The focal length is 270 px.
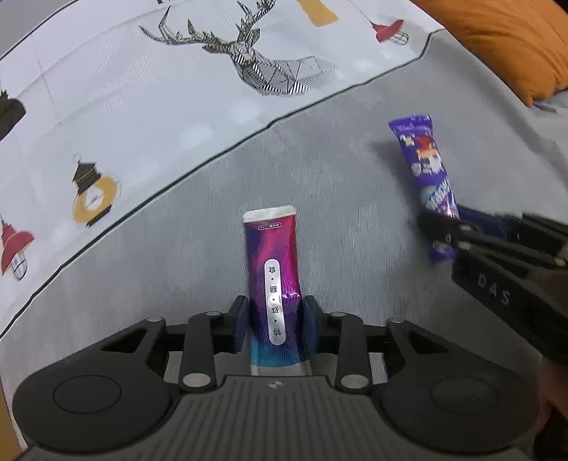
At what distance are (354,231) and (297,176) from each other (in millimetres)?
66

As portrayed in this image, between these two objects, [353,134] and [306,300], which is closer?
[306,300]

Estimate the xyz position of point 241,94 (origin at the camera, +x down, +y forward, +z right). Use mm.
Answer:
(-149, 266, -45)

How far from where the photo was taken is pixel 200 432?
4.1cm

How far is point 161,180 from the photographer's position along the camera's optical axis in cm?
22.9

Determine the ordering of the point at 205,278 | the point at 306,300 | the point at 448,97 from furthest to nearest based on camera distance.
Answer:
1. the point at 448,97
2. the point at 205,278
3. the point at 306,300

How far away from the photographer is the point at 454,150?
0.215 meters

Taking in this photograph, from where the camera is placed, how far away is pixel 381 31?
326 mm

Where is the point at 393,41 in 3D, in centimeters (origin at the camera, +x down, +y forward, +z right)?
(-29.4, 31.8, 17.1)

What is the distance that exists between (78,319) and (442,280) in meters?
0.284

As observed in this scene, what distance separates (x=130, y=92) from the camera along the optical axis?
23.3 centimetres

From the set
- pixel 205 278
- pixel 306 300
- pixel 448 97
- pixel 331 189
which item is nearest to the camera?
pixel 306 300

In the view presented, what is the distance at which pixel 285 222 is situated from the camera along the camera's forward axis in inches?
5.88

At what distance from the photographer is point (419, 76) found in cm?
28.2

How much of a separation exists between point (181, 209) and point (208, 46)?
0.683ft

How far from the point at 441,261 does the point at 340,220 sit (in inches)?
3.12

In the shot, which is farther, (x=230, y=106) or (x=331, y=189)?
(x=230, y=106)

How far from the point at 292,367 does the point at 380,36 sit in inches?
17.61

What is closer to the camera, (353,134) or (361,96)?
(353,134)

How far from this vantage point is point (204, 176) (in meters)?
0.227

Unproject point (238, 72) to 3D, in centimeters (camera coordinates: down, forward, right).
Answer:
(-18.3, 27.0, -5.1)

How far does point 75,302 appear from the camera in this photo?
6.98 inches

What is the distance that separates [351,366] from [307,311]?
0.056 metres
